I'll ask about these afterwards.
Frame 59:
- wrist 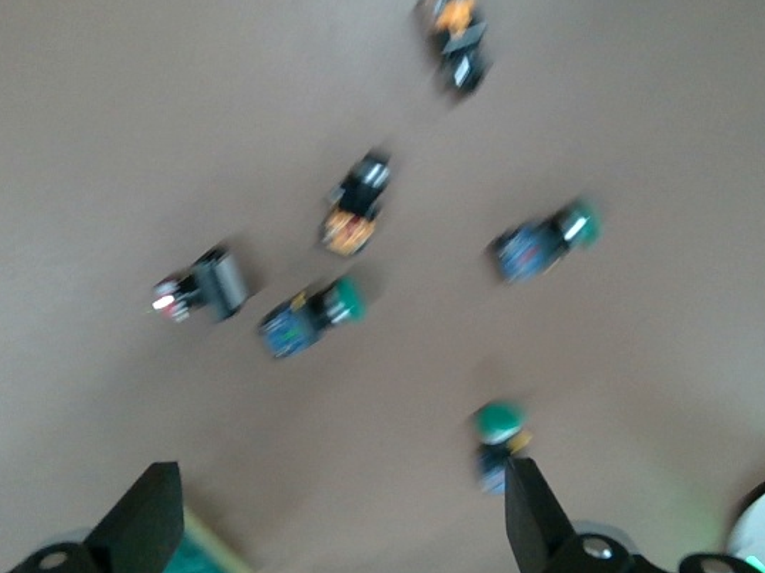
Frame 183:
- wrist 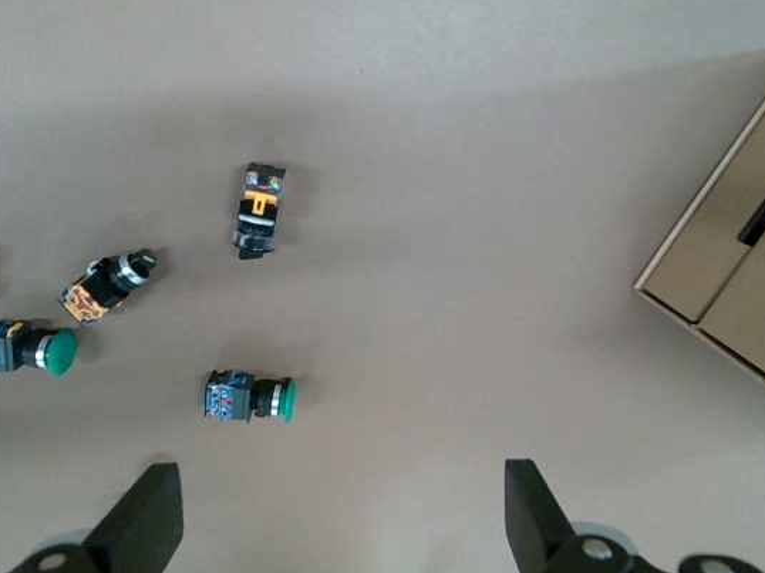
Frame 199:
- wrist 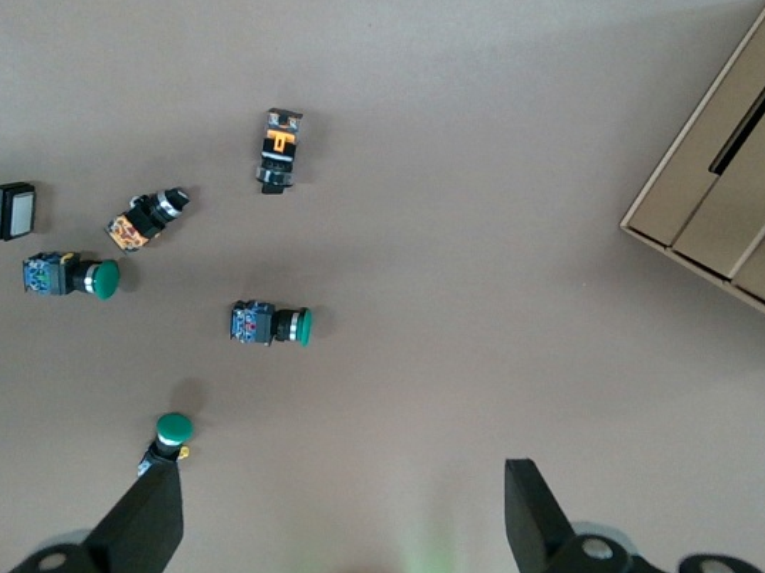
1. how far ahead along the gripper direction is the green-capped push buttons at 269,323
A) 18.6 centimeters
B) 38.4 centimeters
B
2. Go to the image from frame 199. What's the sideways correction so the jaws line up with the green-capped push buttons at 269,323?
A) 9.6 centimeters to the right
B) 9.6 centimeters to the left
B
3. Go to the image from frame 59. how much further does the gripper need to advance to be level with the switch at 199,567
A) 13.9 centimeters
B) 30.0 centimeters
B
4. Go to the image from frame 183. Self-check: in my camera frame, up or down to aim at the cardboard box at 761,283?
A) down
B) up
B
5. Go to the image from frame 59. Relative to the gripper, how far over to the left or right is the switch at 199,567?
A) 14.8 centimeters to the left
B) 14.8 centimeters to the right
A
